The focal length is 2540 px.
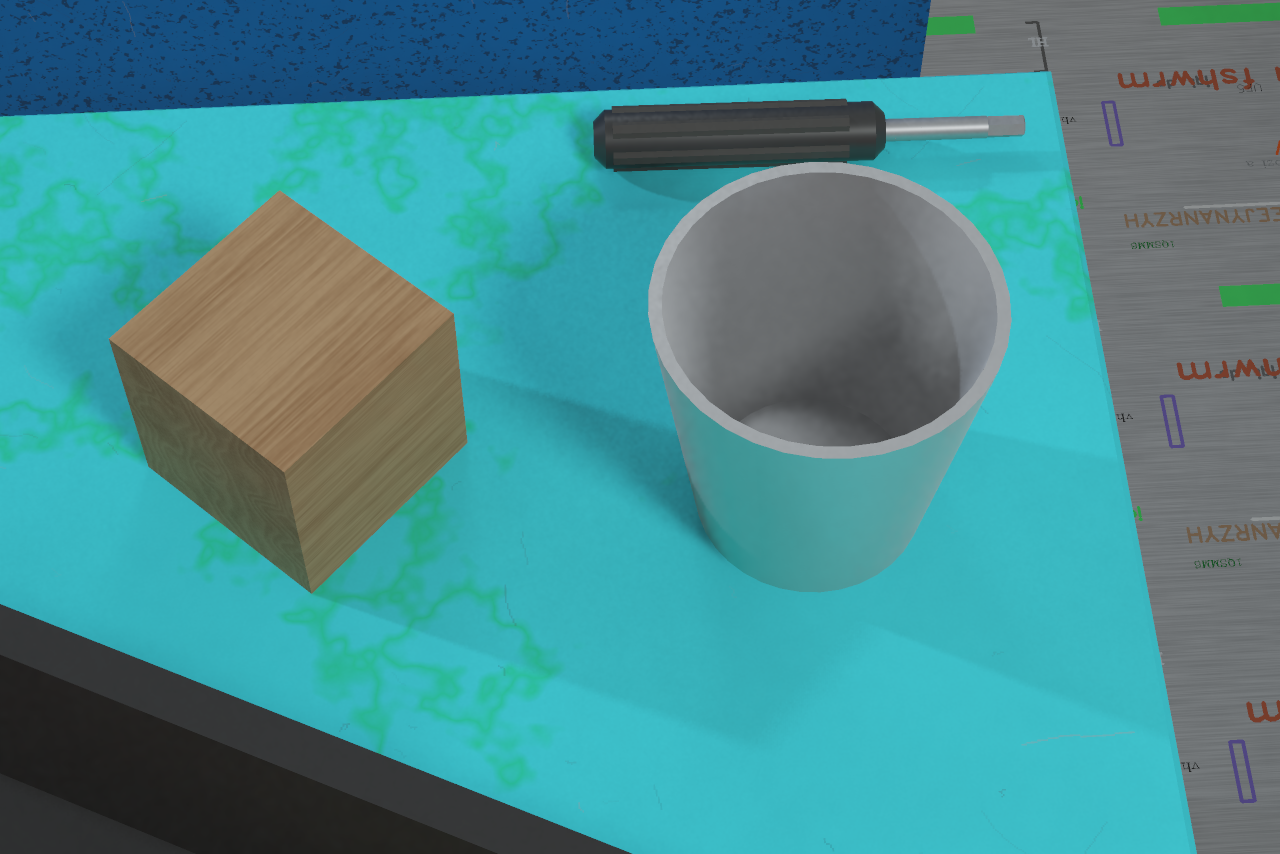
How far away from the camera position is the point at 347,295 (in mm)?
586

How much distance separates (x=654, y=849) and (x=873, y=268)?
5.66 inches

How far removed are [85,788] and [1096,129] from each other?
1.40 metres

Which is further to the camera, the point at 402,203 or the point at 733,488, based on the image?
the point at 402,203

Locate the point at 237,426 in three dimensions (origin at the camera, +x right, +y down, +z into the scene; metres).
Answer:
(-0.090, 0.000, 0.567)

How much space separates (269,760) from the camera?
502mm

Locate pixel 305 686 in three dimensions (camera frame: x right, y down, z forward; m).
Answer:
(-0.078, 0.061, 0.595)

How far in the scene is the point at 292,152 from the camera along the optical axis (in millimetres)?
680

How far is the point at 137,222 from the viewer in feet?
2.19

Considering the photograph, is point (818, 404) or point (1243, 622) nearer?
point (818, 404)

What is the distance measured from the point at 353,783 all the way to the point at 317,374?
0.11 m

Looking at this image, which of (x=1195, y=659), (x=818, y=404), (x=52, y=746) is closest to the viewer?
(x=52, y=746)

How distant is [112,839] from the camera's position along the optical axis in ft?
1.87

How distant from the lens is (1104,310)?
1.76 m

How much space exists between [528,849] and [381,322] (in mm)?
144

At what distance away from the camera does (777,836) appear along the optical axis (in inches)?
22.61

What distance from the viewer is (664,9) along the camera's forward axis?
968 mm
